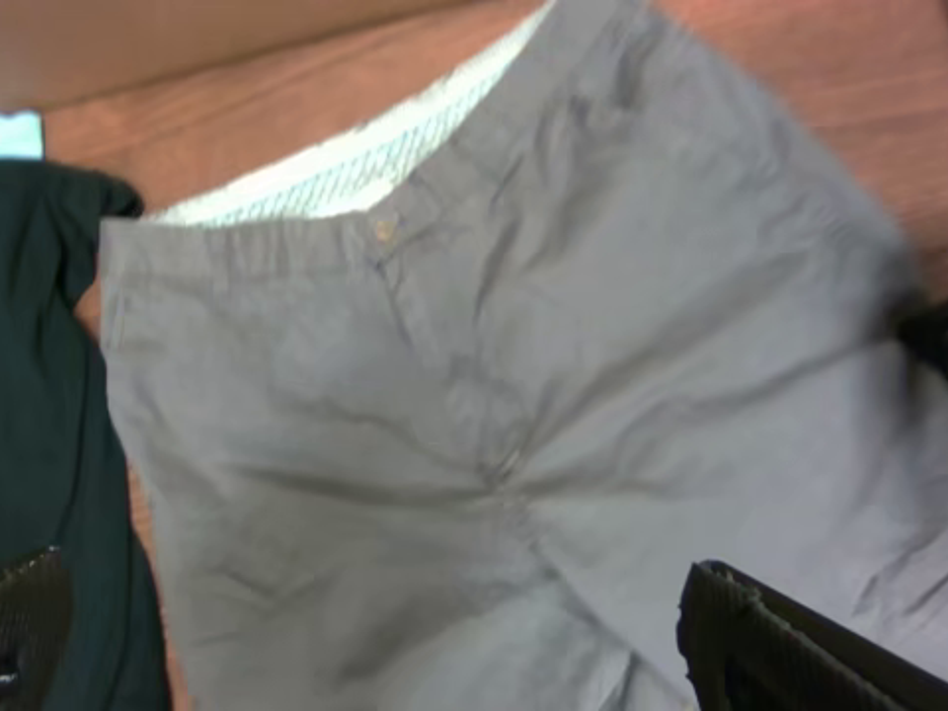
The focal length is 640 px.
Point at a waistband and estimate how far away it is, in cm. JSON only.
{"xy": [279, 247], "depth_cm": 46.1}
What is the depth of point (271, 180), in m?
0.468
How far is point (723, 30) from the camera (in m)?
0.462
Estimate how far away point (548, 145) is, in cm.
45.8
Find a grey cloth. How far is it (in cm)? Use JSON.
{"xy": [510, 392], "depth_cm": 43.6}
